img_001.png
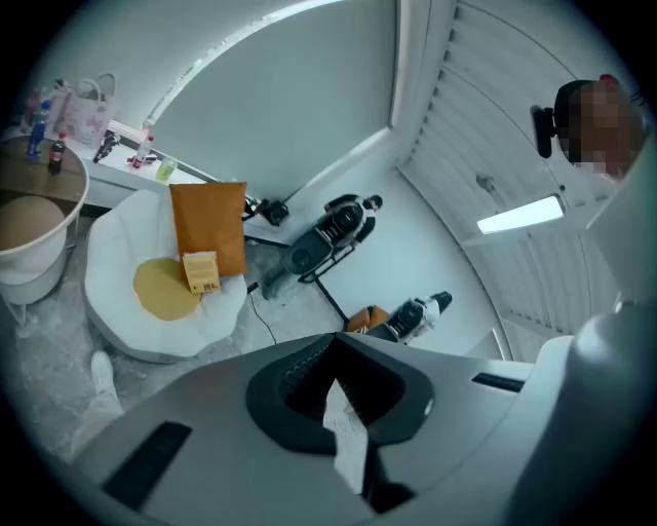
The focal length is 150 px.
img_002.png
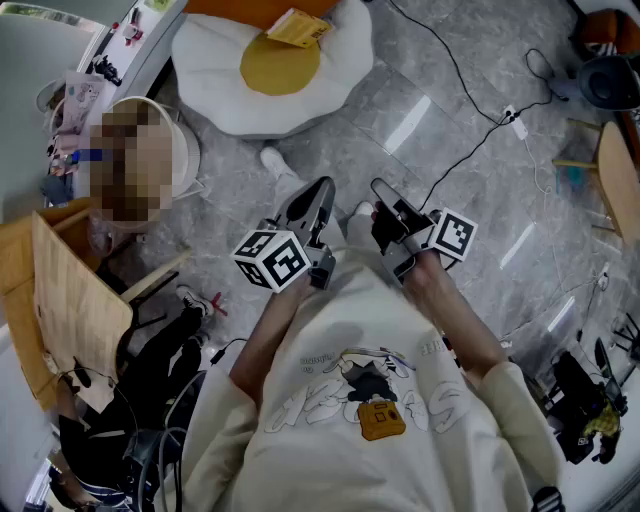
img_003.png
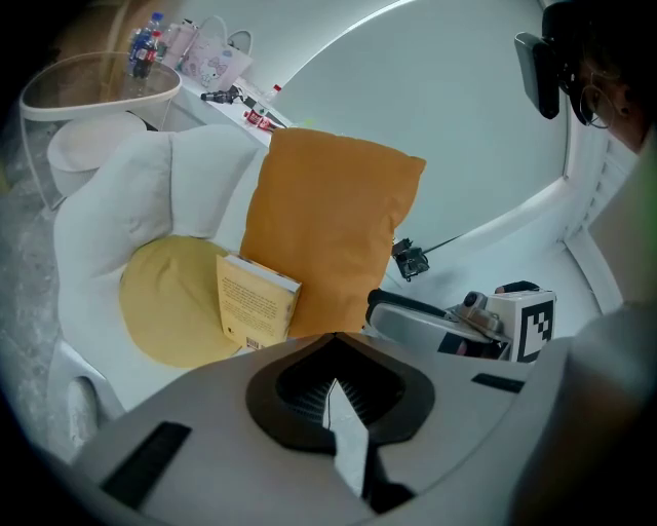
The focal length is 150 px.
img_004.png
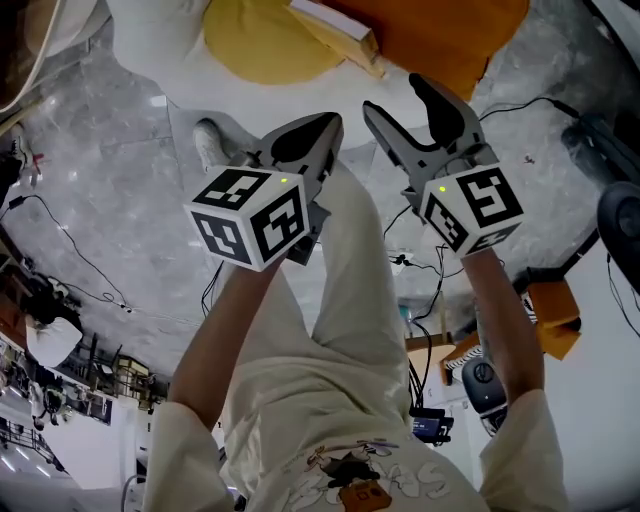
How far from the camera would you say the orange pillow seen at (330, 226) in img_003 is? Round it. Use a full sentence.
The range from the camera to the orange pillow seen at (330, 226) in img_003 is 1 foot.
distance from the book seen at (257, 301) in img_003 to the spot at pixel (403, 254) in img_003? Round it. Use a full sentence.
The distance from the book seen at (257, 301) in img_003 to the spot at pixel (403, 254) in img_003 is 5 feet.
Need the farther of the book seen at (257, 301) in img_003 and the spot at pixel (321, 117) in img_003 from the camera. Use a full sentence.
Measured from the camera, the farther of the book seen at (257, 301) in img_003 and the spot at pixel (321, 117) in img_003 is the spot at pixel (321, 117) in img_003.
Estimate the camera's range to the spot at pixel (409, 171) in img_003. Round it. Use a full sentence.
The spot at pixel (409, 171) in img_003 has a depth from the camera of 1 foot.
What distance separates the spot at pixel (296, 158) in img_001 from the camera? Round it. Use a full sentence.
Measured from the camera, the spot at pixel (296, 158) in img_001 is 5 feet away.
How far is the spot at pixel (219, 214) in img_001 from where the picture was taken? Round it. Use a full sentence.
The spot at pixel (219, 214) in img_001 is at a depth of 2 feet.
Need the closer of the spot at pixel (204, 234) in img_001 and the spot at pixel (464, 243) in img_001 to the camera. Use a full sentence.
Between the spot at pixel (204, 234) in img_001 and the spot at pixel (464, 243) in img_001, the one that comes first in depth is the spot at pixel (204, 234) in img_001.
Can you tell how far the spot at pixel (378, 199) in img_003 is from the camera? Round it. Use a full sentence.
The photo places the spot at pixel (378, 199) in img_003 at a depth of 1 foot.
